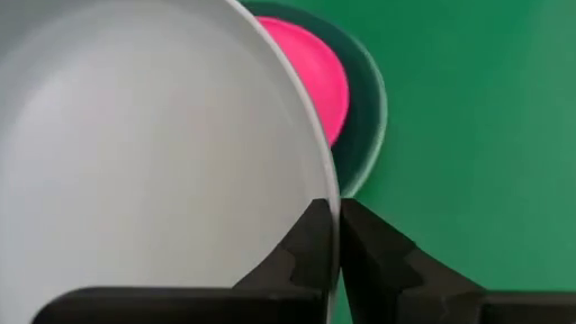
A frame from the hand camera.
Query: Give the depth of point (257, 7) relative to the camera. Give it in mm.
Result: Around 337 millimeters.
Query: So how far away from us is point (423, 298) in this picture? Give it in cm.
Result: 5.2 centimeters or so.
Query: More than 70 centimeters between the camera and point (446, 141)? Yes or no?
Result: No
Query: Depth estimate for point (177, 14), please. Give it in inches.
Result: About 5.2 inches from the camera.
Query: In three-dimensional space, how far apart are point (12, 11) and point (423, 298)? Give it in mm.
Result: They're about 168 millimeters apart.
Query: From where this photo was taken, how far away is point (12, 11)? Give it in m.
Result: Roughly 0.137 meters.
